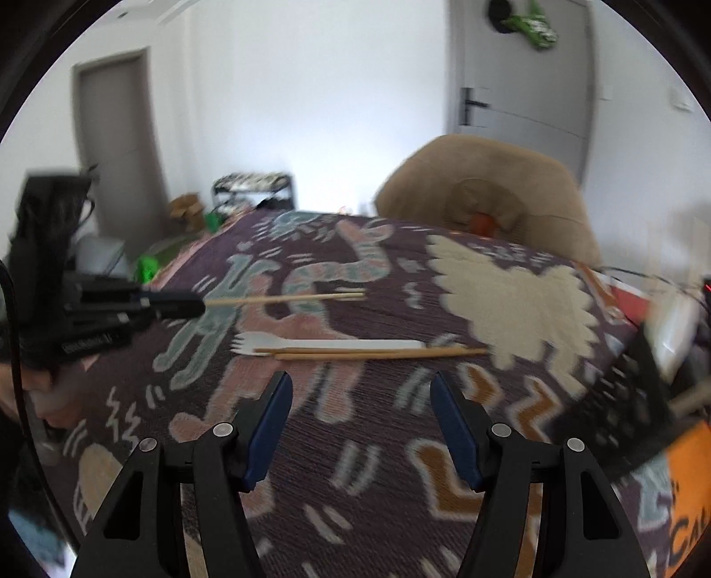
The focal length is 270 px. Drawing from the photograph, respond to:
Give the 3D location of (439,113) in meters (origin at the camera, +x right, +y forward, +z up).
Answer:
(0.434, 1.180, 1.050)

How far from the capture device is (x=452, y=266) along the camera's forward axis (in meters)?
0.348

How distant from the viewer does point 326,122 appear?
4.601 ft

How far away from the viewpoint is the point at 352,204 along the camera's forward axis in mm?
1741

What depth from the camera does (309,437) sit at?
0.594 feet

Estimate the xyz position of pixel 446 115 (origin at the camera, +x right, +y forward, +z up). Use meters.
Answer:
(0.468, 1.172, 1.037)

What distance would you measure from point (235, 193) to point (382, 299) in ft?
5.942

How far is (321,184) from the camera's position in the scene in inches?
67.43

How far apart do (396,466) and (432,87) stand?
1.625 metres

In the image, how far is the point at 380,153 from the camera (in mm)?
1451

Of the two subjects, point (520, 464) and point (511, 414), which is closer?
point (520, 464)

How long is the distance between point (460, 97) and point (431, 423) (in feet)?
5.135

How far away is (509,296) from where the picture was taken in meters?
0.300

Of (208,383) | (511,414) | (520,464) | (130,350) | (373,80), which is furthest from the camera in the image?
(373,80)

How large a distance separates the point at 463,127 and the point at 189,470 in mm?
1641

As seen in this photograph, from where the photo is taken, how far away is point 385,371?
226mm

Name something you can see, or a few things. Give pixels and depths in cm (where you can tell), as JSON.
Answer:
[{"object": "white plastic fork", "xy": [329, 345], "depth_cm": 24.0}, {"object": "orange mat", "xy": [685, 489]}]

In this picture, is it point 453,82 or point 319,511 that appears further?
point 453,82
